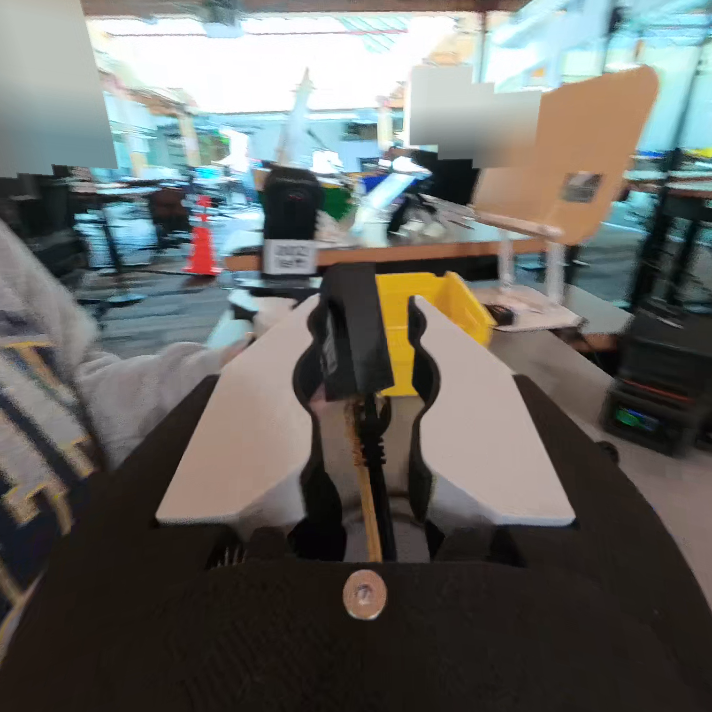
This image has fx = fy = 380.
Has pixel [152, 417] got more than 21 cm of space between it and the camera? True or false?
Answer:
True
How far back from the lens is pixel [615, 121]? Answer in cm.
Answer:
48.4 cm
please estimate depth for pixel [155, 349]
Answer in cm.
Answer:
226.0 cm
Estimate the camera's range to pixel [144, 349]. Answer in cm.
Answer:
226.9 cm
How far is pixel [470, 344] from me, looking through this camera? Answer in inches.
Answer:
4.1 in
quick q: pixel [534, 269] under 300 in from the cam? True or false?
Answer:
True
